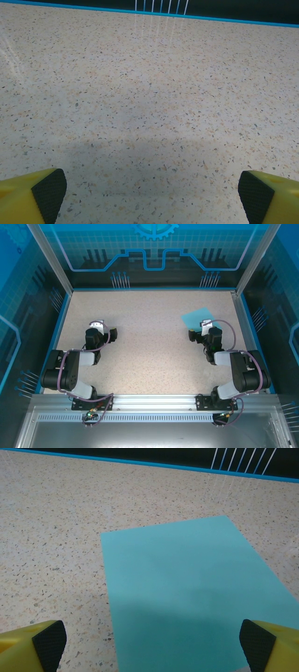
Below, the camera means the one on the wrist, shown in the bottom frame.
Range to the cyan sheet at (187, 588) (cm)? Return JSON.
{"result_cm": 19.7}
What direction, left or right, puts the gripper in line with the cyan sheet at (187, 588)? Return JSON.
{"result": "right"}
